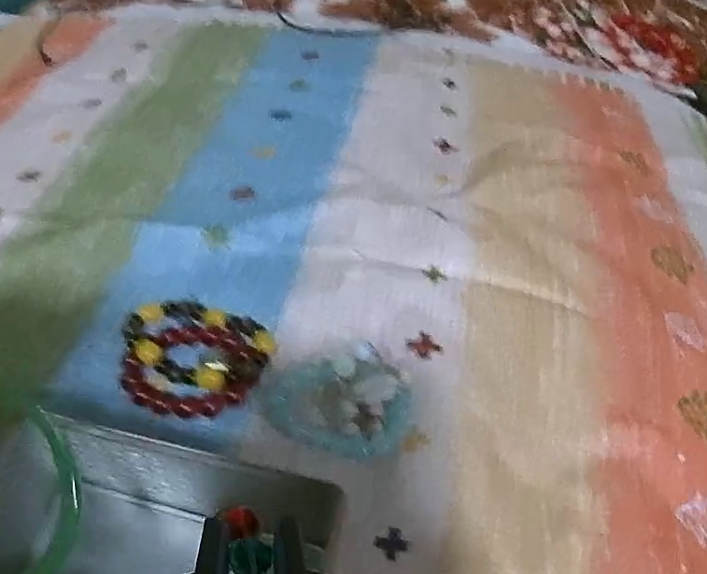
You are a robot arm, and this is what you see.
- What's the front-to-back distance from the surface at (188,493) to the surface at (351,5), relative to the camera? Report lengths in centimeters.
- 47.7 cm
- What's the front-to-back distance from the surface at (644,302) to the surface at (480,188), relative to the camera? Report lengths in centimeters.
- 6.3 cm
- What's the front-to-back distance from the surface at (172,335) to the surface at (504,70), relative to the camera? Report lengths in centimeters.
- 28.5 cm
- the depth at the surface at (473,430)? Report lengths in centimeters.
- 29.1 cm
- I want to know how far the surface at (644,302) is from the surface at (172,335). Report lengths in centimeters.
- 31.7 cm
